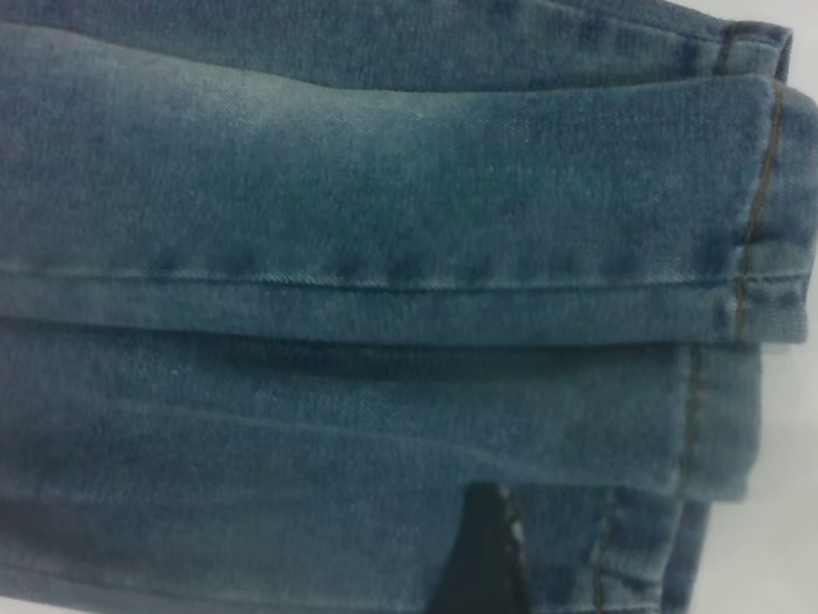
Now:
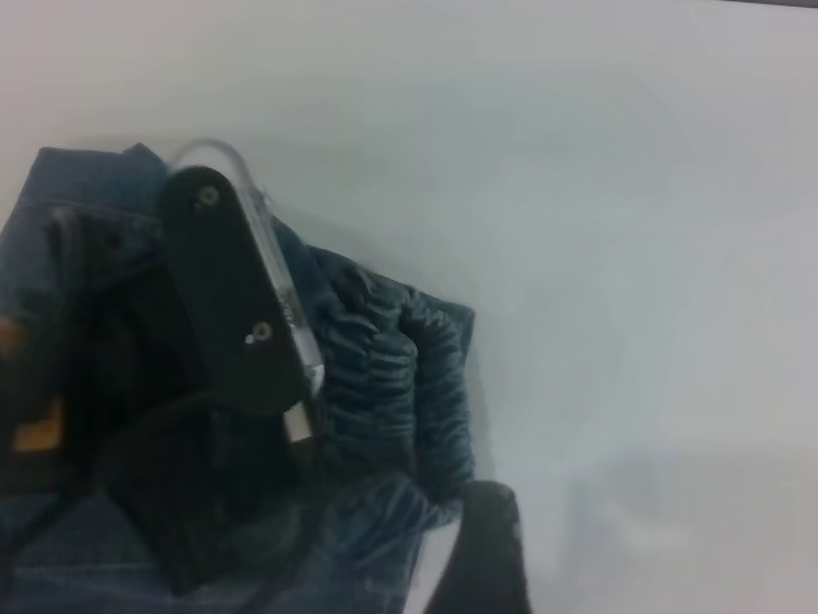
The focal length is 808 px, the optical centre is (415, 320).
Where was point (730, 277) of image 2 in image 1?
out of view
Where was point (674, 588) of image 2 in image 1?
out of view
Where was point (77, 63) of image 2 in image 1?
out of view
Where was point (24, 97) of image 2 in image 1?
out of view
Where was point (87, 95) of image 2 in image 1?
out of view
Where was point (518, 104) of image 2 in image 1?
out of view
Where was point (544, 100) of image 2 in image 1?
out of view
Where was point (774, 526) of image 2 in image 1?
out of view
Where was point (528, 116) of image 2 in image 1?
out of view
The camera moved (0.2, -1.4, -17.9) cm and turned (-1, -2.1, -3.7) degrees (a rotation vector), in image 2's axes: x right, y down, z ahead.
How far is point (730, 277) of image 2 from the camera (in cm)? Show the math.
Match in image 1: out of view, so can't triangulate
Estimated depth: about 40.6 cm
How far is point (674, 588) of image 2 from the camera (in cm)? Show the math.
Match in image 1: out of view, so can't triangulate
Estimated depth: about 38.0 cm
